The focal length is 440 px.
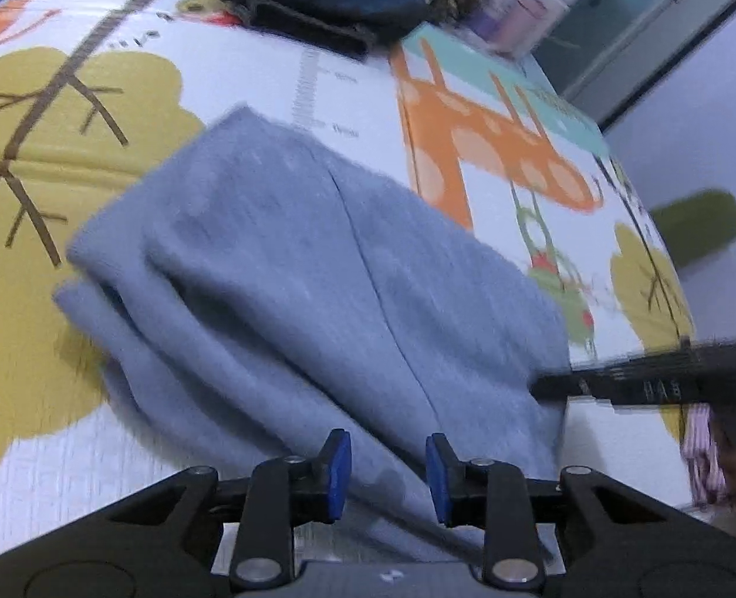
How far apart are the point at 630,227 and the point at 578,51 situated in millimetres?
1969

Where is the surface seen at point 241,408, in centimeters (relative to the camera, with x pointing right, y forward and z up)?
(-5.2, 17.1, -4.4)

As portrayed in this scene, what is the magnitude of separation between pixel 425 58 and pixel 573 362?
1.727 ft

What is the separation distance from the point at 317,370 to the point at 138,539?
0.121 meters

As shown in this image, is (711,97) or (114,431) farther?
(711,97)

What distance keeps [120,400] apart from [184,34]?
0.406 metres

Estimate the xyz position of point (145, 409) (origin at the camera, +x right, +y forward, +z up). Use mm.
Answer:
(-101, 177, -48)

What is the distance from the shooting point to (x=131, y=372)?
0.177m

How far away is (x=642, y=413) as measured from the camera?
40.7 cm

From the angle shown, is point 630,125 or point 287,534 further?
point 630,125

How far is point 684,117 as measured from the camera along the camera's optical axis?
1.490 m

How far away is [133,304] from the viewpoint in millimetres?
172

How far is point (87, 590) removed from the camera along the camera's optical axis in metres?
0.044

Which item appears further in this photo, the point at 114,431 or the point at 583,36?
the point at 583,36

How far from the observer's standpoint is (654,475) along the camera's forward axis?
370 millimetres

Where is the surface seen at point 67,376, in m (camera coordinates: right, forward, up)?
(-0.169, 0.202, -0.040)

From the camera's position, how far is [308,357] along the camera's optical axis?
17.8cm

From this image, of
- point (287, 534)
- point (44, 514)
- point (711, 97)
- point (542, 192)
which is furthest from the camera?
point (711, 97)

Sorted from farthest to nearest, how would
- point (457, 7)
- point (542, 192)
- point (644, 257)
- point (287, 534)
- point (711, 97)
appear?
point (711, 97) → point (457, 7) → point (644, 257) → point (542, 192) → point (287, 534)

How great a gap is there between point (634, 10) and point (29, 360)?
8.602 feet

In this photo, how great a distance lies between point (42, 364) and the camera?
19.7cm

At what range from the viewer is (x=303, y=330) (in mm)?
179
